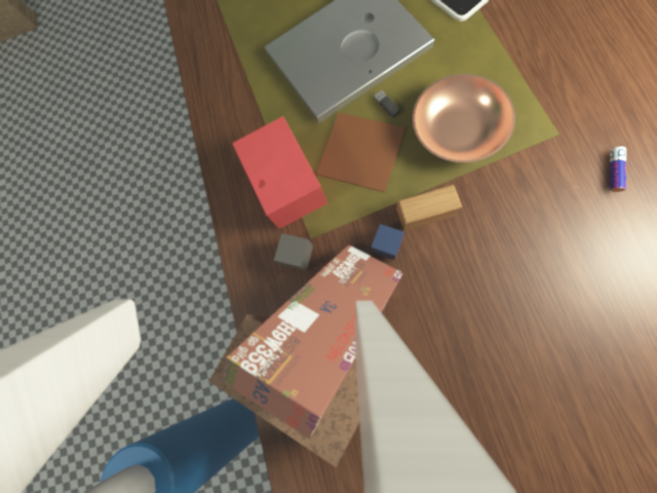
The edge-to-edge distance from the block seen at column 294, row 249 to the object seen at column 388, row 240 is 73 mm.
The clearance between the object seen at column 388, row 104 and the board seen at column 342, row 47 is 15 mm.
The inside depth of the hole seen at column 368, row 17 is 10 mm.
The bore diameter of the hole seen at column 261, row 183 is 10 mm.
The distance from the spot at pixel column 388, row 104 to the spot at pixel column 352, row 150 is 76 mm.
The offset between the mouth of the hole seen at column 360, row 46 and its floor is 5 mm.
